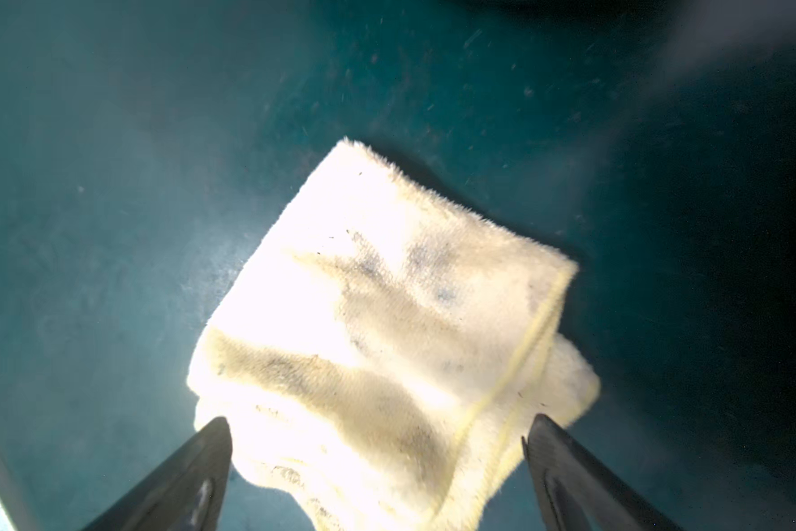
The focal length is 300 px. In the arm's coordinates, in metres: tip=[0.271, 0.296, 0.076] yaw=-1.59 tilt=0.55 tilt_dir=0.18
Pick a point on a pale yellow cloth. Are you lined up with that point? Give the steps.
Pale yellow cloth: pixel (382, 325)
Spot straight below the gripper: (385, 385)
Offset right in the picture ≈ -0.002 m
Offset up in the picture ≈ 0.027 m
Picture right, in the arm's axes = (cos(yaw), sin(yaw)) = (cos(-1.59), sin(-1.59)) = (-0.019, -1.000)
Picture up, in the arm's axes = (-sin(yaw), cos(yaw)) = (1.000, -0.019)
Move = offset right × picture right + offset up × picture up = -0.002 × (-0.019, -1.000) + 0.027 × (1.000, -0.019) = (0.027, 0.001) m
Goal = tip + move = (0.271, 0.296) + (0.027, 0.001) = (0.298, 0.297) m
Distance to move = √(0.027² + 0.001²) = 0.027 m
Lined up (within 0.02 m)? 0.027 ≥ 0.02, so no
